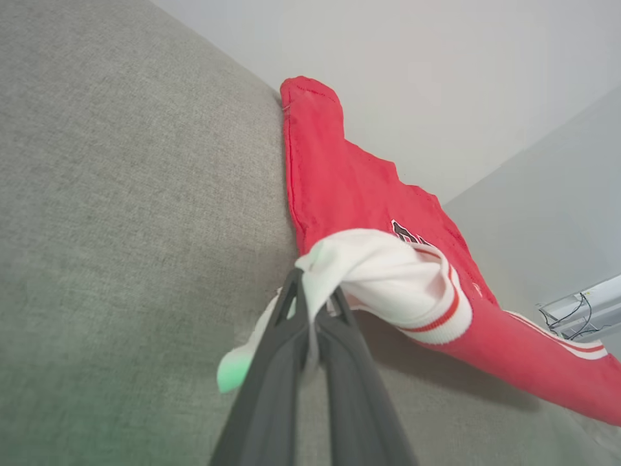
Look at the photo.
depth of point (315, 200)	9.6 inches
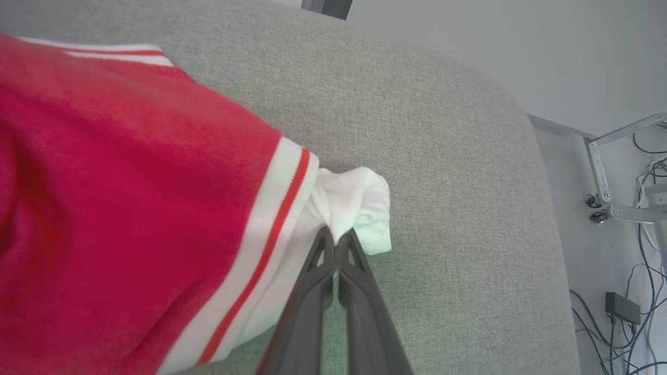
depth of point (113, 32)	6.2 inches
